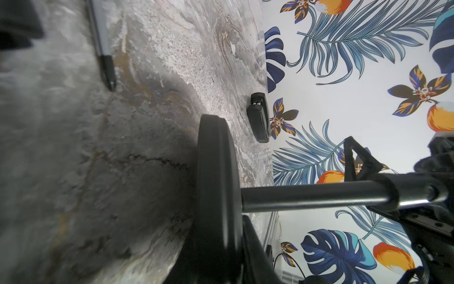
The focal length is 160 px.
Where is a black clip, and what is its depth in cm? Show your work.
Location: (258, 117)
Edge pixels: (254, 93), (262, 143)
Size in pixels = √((262 - 254)² + (143 - 93)²) = 51 px
Physical size ≈ 10.2 cm
Depth = focal length · physical size / size in pixels = 160 · 10.2 / 51 = 32.0 cm
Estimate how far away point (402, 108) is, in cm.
43.0
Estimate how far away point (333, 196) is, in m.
0.108
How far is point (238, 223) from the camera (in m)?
0.064
